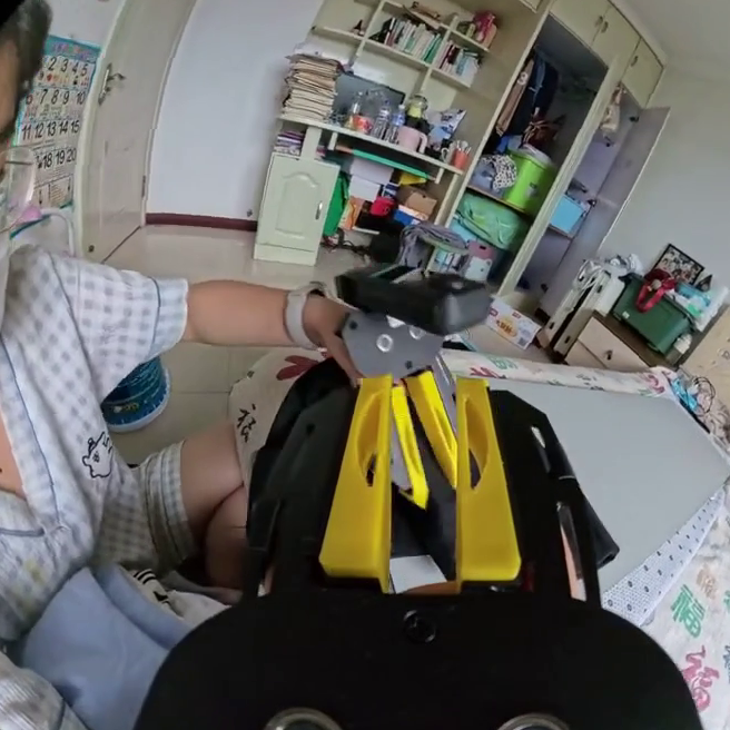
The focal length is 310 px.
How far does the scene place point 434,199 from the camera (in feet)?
6.702

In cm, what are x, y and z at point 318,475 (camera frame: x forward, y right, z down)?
(8.0, -1.3, 2.9)

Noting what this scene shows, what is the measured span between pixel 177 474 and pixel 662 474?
1.067 m

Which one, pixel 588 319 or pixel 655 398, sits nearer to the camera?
pixel 655 398

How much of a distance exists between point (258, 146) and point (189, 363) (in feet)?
6.064

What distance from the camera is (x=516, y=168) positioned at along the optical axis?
1.892 m

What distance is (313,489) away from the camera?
7.6 cm

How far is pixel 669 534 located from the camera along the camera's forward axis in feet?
1.157

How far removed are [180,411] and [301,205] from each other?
1448mm

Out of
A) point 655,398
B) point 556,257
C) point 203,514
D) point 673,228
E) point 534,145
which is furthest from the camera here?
point 556,257

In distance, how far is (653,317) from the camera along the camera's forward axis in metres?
1.422

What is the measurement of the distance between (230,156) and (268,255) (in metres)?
0.932

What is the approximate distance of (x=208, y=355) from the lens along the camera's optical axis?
121.6 cm

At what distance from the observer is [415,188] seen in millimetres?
2100

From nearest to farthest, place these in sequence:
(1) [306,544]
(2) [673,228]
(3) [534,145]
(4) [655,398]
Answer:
(1) [306,544], (4) [655,398], (2) [673,228], (3) [534,145]

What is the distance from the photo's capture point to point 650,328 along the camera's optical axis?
144.5cm

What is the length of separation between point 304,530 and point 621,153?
3345mm

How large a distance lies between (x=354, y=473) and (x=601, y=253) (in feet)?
9.507

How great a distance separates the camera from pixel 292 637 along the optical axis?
1.64 inches

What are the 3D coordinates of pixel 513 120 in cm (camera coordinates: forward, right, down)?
(163.4, 92.4, -171.4)

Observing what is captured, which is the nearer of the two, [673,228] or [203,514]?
[203,514]

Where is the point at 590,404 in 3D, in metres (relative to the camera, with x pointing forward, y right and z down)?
(0.666, 0.576, 0.097)

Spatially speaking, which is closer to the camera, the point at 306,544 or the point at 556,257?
the point at 306,544
